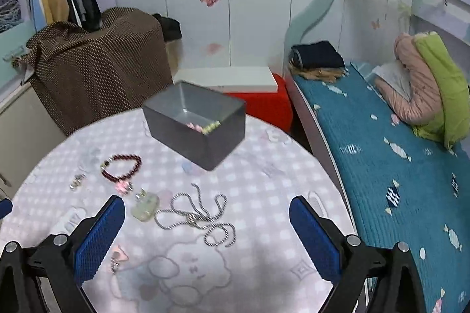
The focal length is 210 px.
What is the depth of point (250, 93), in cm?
113.2
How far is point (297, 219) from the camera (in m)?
0.10
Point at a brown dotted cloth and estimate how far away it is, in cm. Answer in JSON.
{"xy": [89, 77], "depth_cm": 63.6}
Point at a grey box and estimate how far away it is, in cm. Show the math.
Location: (185, 103)
Edges: (156, 94), (239, 143)
Apparent span = √((239 - 156)² + (143 - 94)²) = 96 px
Real span ≈ 16.2 cm
Distance from the camera = focal length × real span / apparent span = 210 × 16.2 / 96 = 35.4 cm
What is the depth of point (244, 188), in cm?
26.1
